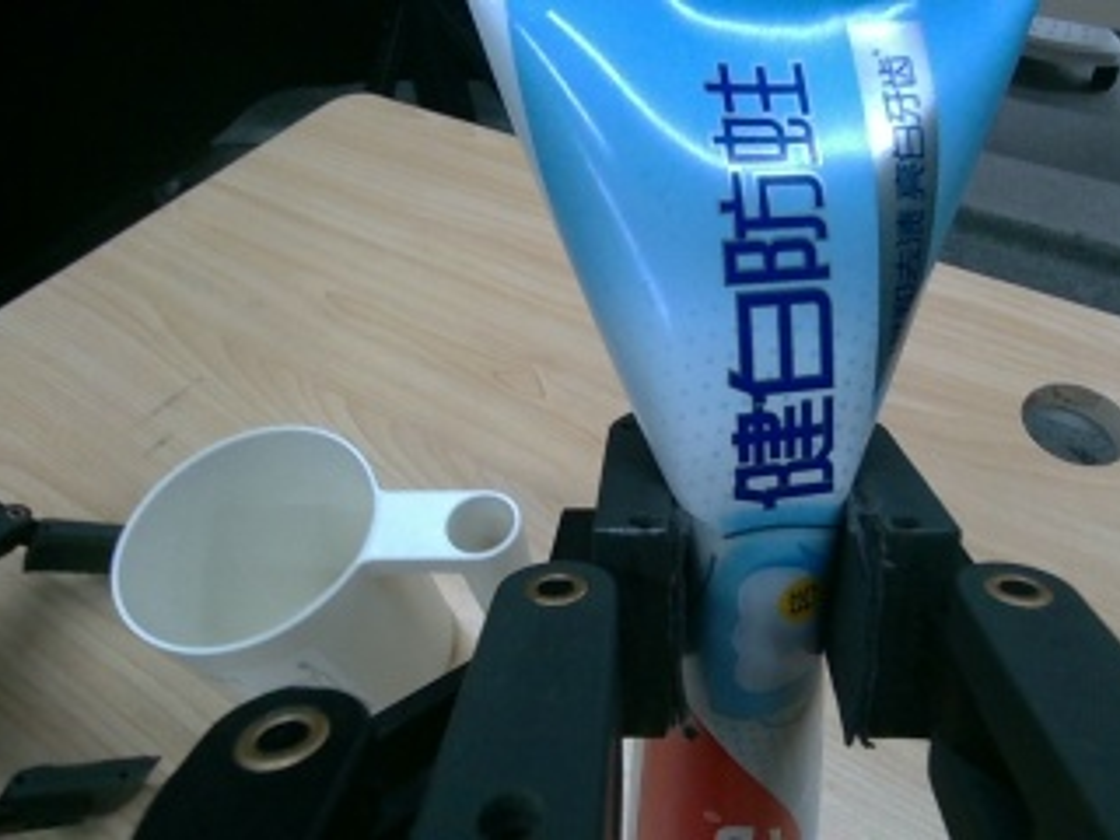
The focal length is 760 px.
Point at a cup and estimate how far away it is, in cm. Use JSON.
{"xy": [264, 540], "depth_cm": 26.1}
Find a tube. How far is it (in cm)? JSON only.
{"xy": [757, 264], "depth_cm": 7.0}
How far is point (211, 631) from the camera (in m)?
0.245
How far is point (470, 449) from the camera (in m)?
0.357
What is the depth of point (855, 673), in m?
0.080
